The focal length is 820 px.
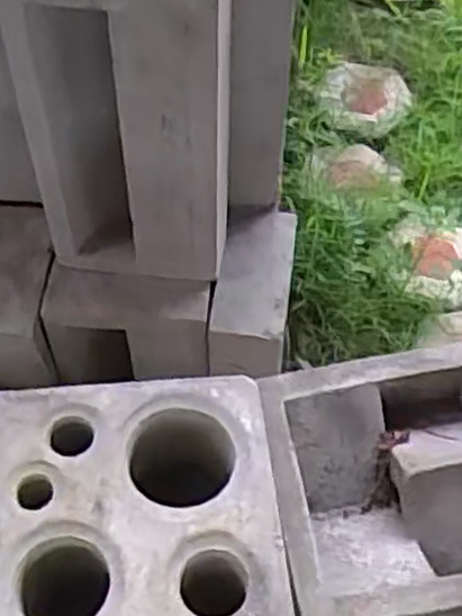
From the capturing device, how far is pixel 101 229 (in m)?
0.942

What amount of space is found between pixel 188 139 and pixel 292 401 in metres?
0.310

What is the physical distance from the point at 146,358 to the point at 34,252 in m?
0.192

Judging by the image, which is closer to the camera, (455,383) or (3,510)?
(3,510)

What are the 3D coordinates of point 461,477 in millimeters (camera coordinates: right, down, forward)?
(172, 126, 607)

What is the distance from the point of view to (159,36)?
28.45 inches

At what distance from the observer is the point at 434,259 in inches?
53.00

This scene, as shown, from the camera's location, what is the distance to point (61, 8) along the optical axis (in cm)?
70.1

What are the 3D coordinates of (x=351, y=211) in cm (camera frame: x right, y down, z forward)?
(20.1, -16.0, 136.8)

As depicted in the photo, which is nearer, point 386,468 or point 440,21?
point 386,468

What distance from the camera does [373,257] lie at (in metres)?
1.334

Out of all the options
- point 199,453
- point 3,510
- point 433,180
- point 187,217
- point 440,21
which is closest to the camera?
point 3,510

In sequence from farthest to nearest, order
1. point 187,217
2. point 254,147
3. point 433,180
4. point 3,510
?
point 433,180 > point 254,147 > point 187,217 > point 3,510

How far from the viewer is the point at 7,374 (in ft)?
3.403

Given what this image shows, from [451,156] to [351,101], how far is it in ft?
0.735

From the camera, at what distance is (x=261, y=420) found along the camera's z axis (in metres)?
0.593

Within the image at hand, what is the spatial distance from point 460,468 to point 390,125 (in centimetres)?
104.7

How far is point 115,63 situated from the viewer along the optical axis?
755 millimetres

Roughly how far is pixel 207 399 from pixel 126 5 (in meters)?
0.342

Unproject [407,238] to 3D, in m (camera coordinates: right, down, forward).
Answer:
(0.292, -0.114, 1.351)

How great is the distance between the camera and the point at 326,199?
1.355m

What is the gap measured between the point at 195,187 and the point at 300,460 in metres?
0.350

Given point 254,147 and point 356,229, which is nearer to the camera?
point 254,147
